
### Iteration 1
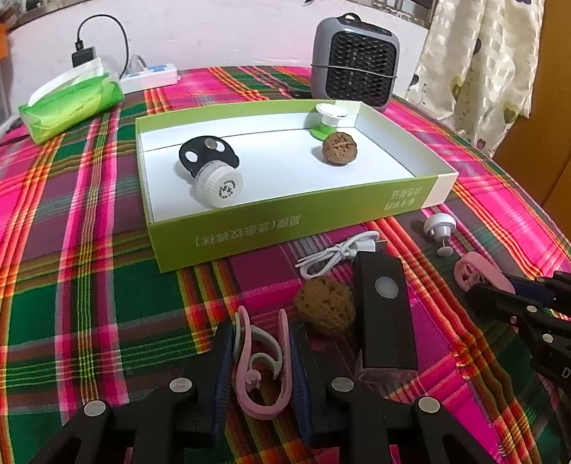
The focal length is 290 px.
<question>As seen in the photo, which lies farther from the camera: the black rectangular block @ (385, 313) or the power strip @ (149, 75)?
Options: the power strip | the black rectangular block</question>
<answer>the power strip</answer>
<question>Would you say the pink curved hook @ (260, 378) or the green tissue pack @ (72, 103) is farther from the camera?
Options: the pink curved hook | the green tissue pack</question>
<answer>the green tissue pack</answer>
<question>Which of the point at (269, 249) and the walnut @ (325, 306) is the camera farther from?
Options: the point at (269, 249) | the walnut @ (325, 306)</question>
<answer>the point at (269, 249)</answer>

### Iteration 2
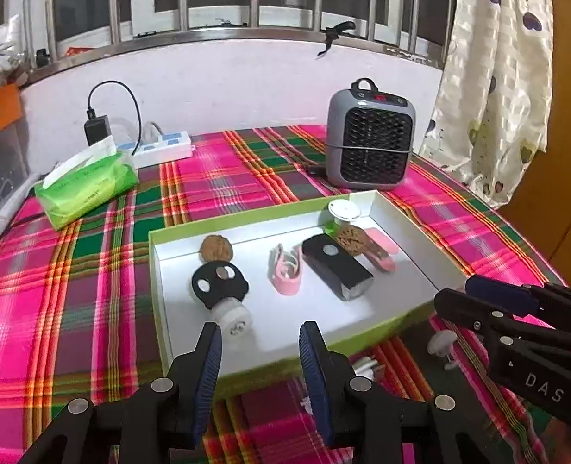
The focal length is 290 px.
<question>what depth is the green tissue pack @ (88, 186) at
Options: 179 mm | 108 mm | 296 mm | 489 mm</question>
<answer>296 mm</answer>
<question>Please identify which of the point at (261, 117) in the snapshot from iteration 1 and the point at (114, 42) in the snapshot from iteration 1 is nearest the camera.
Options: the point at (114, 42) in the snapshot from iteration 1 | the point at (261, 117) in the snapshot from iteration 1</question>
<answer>the point at (261, 117) in the snapshot from iteration 1</answer>

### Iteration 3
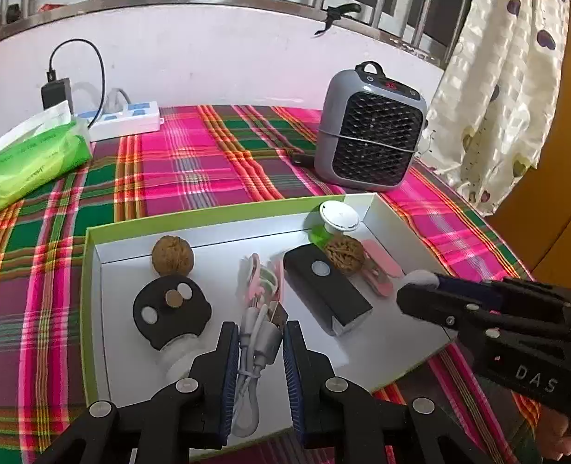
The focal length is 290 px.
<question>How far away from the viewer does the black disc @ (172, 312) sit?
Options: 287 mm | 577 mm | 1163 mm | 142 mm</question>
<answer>142 mm</answer>
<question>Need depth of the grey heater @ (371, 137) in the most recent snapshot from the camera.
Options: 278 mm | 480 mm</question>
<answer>278 mm</answer>
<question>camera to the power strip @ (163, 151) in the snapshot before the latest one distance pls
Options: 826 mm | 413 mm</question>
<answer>413 mm</answer>
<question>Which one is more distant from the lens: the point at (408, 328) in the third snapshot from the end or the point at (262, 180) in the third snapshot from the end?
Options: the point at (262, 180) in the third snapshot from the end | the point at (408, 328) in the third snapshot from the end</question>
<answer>the point at (262, 180) in the third snapshot from the end</answer>
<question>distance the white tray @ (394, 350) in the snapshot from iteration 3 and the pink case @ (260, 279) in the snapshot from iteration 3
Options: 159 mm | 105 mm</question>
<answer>105 mm</answer>
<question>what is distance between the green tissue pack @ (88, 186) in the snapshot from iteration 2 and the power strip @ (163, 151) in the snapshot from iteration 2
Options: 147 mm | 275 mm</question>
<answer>147 mm</answer>
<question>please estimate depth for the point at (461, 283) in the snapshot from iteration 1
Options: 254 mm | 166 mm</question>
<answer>166 mm</answer>
